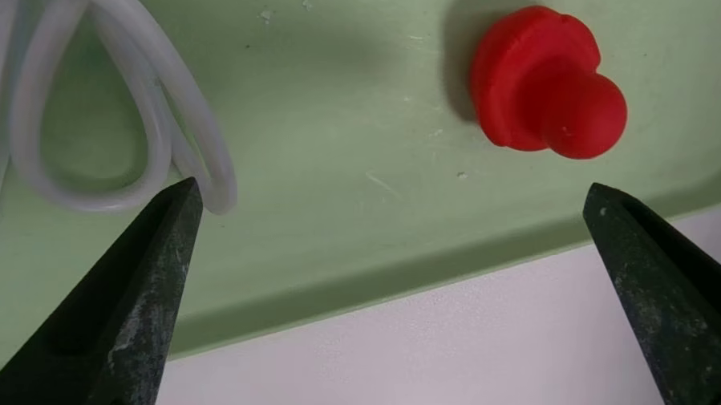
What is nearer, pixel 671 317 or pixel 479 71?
pixel 671 317

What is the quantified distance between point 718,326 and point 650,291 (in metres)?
0.02

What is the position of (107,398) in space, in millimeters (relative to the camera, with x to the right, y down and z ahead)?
(-36, 28, 72)

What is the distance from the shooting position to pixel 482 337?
239 millimetres

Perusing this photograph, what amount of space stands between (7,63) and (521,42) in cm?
13.2

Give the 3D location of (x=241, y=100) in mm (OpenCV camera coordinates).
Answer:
(-36, -31, 157)

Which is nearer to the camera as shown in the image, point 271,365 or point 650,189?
point 271,365

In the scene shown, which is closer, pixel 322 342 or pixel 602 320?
pixel 322 342

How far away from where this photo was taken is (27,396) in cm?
6.7

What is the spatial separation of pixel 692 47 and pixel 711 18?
1.2 centimetres

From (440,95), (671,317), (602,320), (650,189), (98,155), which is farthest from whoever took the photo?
(602,320)

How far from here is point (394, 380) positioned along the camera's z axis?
0.765ft

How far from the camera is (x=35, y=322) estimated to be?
166mm

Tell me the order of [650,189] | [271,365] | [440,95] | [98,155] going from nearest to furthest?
1. [98,155]
2. [440,95]
3. [271,365]
4. [650,189]

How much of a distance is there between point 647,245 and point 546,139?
0.07 metres

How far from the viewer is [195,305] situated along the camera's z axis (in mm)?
181

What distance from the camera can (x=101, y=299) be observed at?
0.08 meters

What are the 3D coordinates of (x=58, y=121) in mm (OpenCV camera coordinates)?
(-84, -23, 142)

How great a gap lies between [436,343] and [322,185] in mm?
99

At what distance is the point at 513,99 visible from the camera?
16.4 cm

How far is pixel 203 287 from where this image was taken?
0.18 meters

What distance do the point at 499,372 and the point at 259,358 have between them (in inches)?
4.78

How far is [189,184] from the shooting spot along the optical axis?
0.12m
